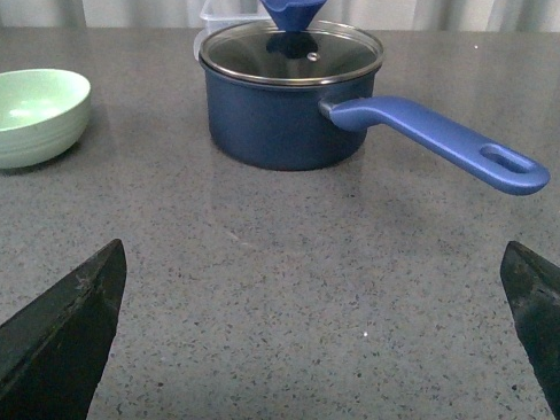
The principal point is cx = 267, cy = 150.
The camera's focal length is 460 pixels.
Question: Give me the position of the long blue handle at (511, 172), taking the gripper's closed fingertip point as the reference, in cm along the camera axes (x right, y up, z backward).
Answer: 11.8, 1.1, -13.5

